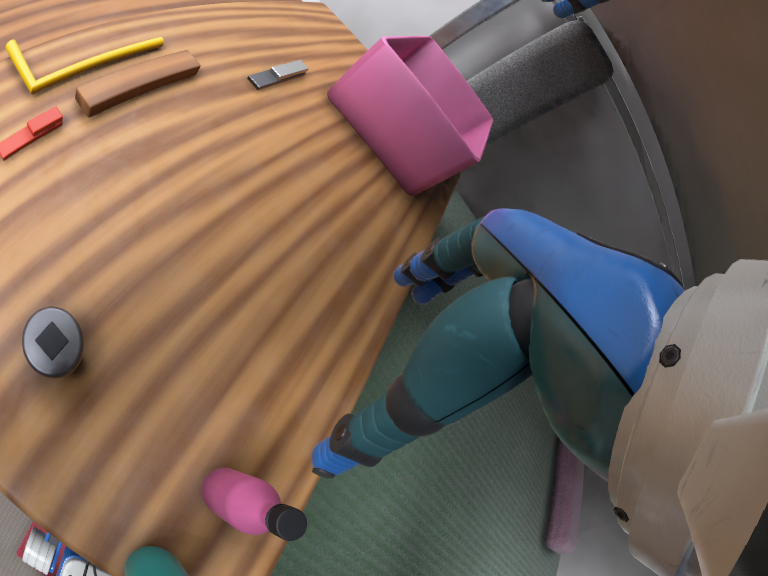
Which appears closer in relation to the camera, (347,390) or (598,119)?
(347,390)

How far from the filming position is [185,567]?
7.94 inches

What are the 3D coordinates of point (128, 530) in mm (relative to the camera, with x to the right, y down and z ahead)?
(-216, 205, 183)

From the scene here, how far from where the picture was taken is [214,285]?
0.328 meters

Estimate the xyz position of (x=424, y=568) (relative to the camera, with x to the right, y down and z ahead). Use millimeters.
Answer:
(87, 604, 569)

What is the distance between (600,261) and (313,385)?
1.173 feet

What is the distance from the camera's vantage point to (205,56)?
0.391 meters

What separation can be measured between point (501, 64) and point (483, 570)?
146.1 centimetres

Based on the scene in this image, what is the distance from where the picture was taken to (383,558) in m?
0.516

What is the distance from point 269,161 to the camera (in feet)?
1.415

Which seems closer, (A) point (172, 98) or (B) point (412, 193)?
(A) point (172, 98)

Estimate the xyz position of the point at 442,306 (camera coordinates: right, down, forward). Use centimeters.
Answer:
(15.6, 4.9, 91.3)

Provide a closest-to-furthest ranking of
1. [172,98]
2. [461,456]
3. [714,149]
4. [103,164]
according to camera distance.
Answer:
[103,164] < [172,98] < [714,149] < [461,456]

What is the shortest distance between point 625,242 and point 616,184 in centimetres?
28.3

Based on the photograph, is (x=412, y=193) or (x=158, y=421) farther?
(x=412, y=193)

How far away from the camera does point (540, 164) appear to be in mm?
1209

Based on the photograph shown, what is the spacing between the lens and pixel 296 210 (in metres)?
0.442

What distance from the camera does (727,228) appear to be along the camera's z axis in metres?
0.477

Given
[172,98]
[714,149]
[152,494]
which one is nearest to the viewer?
[152,494]

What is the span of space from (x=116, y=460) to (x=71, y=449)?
4.2cm

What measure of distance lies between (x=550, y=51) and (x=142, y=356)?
1142mm

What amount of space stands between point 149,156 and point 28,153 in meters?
0.145

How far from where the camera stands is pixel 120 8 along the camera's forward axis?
315mm
